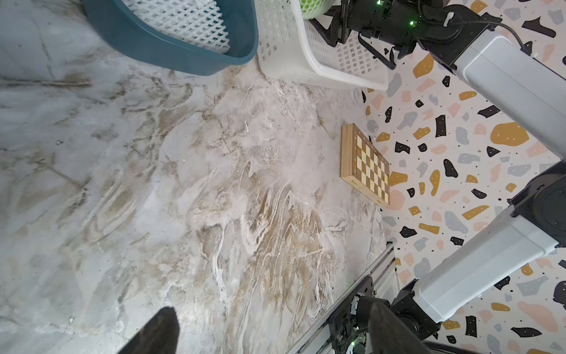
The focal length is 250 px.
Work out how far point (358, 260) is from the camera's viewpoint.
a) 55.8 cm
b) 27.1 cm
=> a
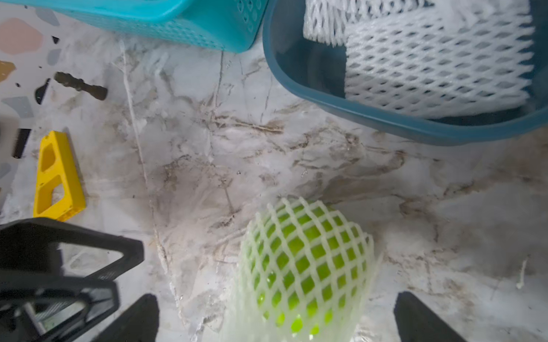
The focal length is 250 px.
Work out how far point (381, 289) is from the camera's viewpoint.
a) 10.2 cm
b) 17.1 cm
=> b
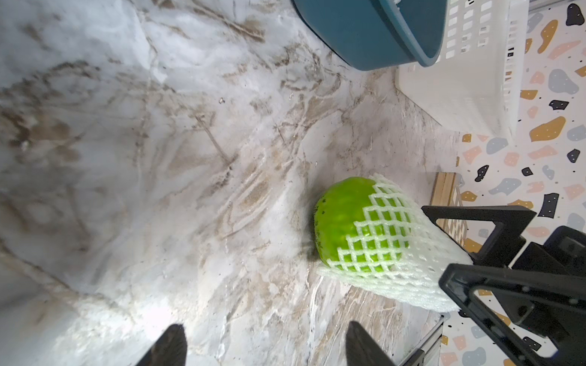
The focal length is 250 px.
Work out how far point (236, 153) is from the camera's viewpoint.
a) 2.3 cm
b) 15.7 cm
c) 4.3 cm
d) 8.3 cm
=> b
